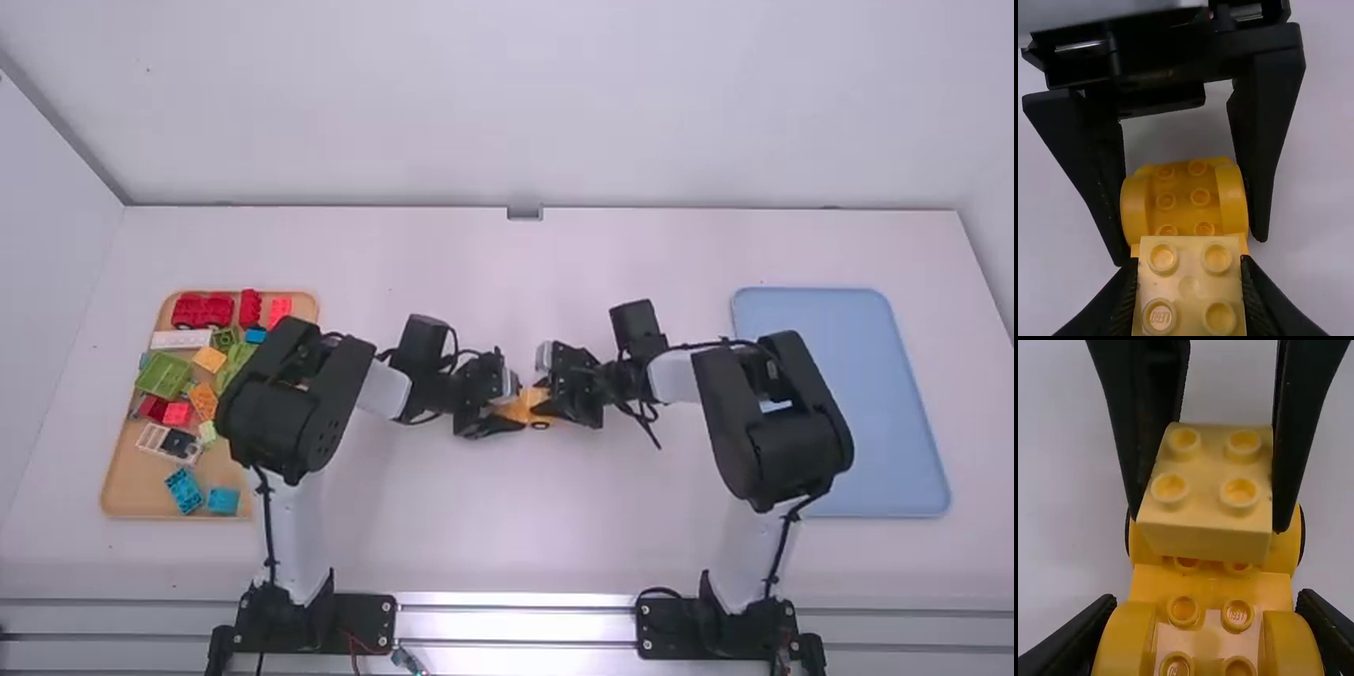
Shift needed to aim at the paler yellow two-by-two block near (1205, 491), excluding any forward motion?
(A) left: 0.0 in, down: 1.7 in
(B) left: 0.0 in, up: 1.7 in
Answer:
(B) left: 0.0 in, up: 1.7 in
